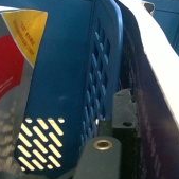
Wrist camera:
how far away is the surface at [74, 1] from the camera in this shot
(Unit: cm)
18.3
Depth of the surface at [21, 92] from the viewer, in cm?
21.1
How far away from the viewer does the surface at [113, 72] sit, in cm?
11.8
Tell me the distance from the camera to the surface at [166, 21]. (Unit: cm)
20.1
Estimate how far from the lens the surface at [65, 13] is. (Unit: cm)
18.7
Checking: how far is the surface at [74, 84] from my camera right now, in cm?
22.6
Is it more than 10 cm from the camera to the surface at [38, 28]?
Yes.
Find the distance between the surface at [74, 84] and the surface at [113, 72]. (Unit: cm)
11.1
